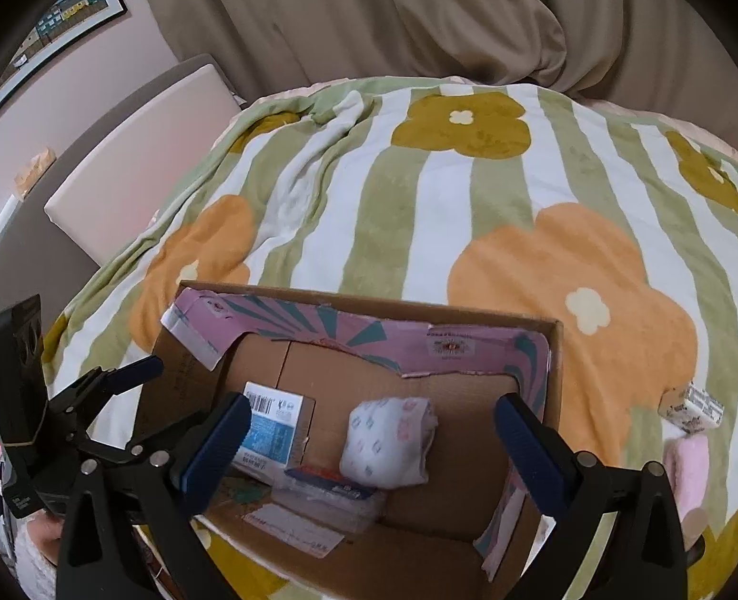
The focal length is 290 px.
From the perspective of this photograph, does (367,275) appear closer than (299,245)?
Yes

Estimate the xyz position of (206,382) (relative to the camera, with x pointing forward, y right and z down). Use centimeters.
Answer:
(26.5, -17.3, 8.6)

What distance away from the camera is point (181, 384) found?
0.777 ft

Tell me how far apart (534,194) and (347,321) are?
27.3 centimetres

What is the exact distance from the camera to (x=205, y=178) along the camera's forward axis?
1.497ft

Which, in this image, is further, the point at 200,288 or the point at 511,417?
the point at 200,288

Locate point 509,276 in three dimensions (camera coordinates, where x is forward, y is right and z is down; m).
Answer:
(0.250, 0.131, -0.023)

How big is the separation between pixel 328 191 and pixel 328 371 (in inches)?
10.64

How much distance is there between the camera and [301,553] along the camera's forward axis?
0.383 ft

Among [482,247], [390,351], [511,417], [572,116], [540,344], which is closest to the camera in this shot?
[511,417]

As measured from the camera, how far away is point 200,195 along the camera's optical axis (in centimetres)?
44.4

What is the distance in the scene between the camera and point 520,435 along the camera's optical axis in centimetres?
8.5

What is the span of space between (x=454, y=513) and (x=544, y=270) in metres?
0.226

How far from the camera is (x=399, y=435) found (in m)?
0.180

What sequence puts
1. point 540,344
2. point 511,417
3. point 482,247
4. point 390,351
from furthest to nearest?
point 482,247, point 390,351, point 540,344, point 511,417

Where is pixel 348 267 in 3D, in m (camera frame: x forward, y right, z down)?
(0.325, -0.023, -0.036)

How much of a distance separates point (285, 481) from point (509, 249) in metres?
0.296

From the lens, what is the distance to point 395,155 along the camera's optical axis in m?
0.391

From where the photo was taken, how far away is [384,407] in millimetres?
196

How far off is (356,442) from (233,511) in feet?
0.342

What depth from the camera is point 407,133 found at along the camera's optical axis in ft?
1.472

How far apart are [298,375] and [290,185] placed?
0.296 meters
